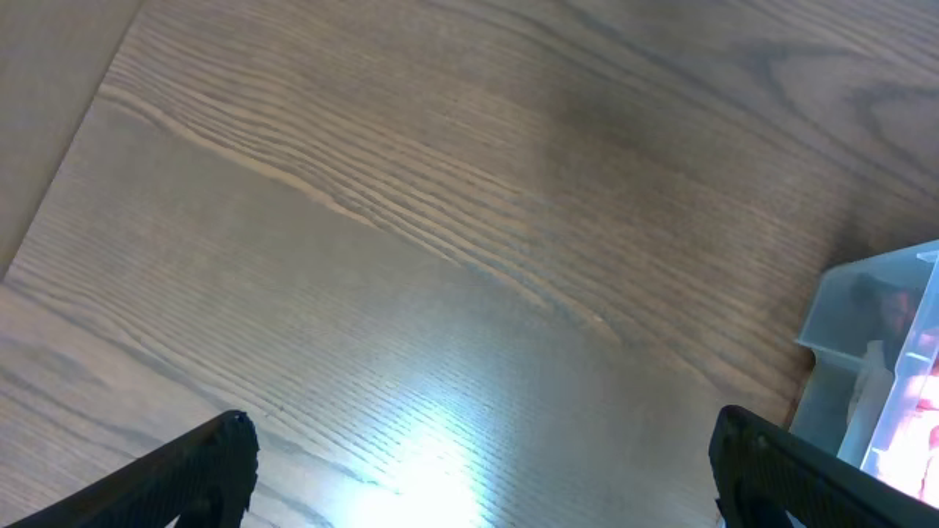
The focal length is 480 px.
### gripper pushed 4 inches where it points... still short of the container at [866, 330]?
yes

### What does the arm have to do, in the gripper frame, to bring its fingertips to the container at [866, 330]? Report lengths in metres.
right by 0.245, down by 0.093 and forward by 0.174

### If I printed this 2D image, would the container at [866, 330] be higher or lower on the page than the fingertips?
higher

